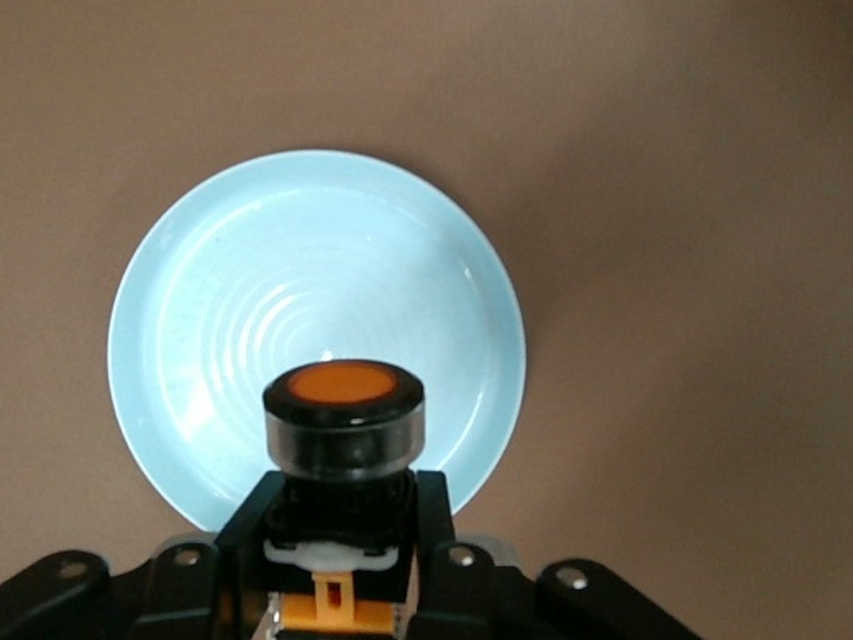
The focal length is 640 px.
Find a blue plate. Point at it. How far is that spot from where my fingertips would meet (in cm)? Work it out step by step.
Where the fingertips would meet: at (349, 528), depth ≈ 16.4 cm
Blue plate: at (302, 256), depth ≈ 28.9 cm
Forward = object depth - fingertip depth = 28.9 - 16.4 = 12.5 cm
Right of the fingertips ≈ -2.9 cm
Down from the fingertips ≈ -7.6 cm
Straight-line distance = √(forward² + right² + down²) = √(12.5² + (-2.9)² + (-7.6)²) = 14.9 cm
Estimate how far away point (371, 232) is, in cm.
28.7
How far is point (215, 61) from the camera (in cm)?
29.1
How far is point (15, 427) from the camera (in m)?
0.30
